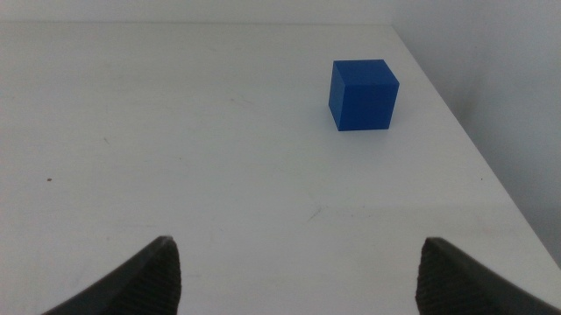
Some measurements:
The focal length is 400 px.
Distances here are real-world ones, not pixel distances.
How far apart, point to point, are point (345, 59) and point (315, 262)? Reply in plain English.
The straight-line distance between point (345, 59) and point (315, 262) is 32.8 cm.
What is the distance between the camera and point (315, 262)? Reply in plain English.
Point (315, 262) lies at roughly 26.6 cm from the camera.
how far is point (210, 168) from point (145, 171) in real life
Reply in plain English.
A straight line from point (145, 171) to point (210, 168) would be 5.4 cm long.
